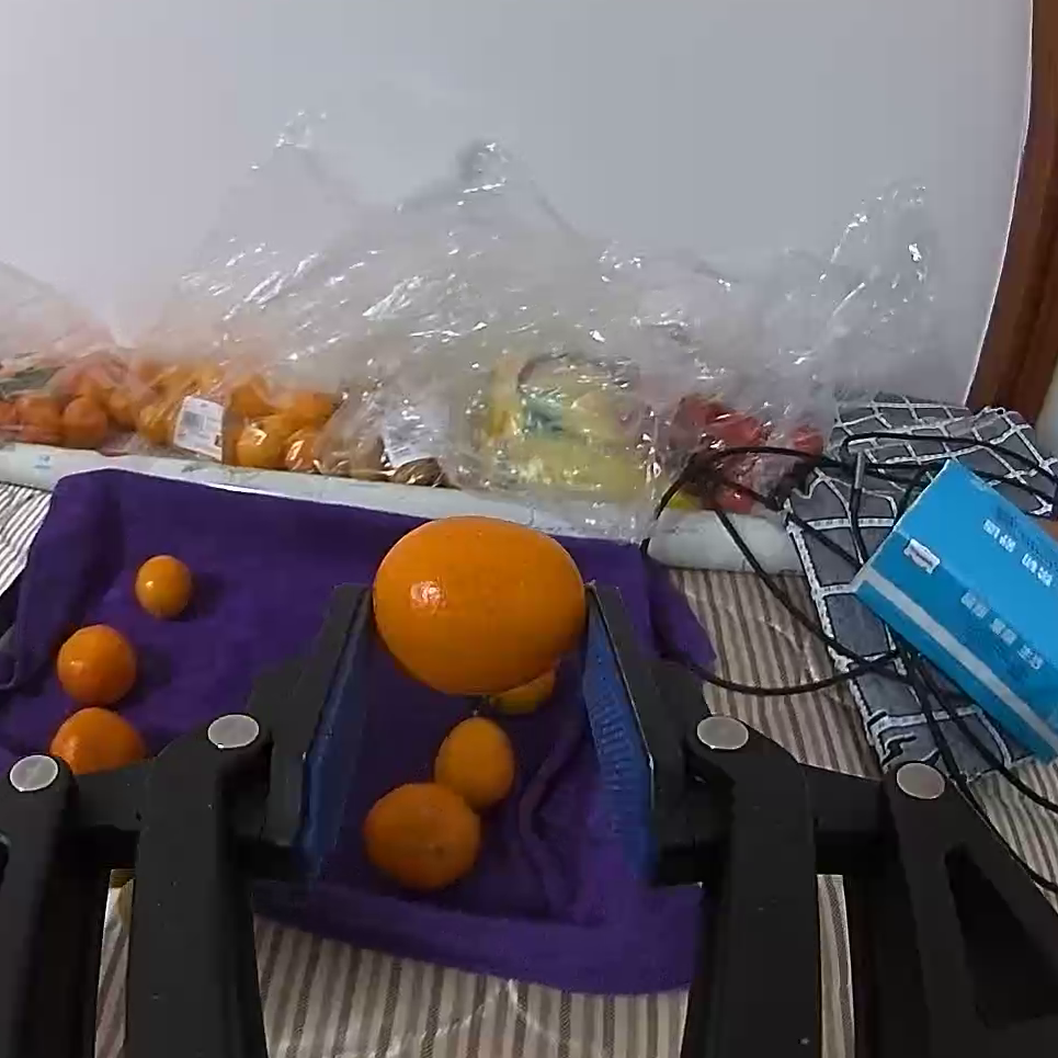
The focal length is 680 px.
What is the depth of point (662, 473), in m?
0.359
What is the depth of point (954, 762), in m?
0.230
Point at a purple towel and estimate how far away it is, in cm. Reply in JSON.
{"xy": [553, 906], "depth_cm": 20.5}
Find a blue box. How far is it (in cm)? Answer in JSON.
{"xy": [973, 584], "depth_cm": 24.5}
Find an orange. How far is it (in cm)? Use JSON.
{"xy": [479, 604], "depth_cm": 10.3}
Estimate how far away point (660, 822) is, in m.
0.067
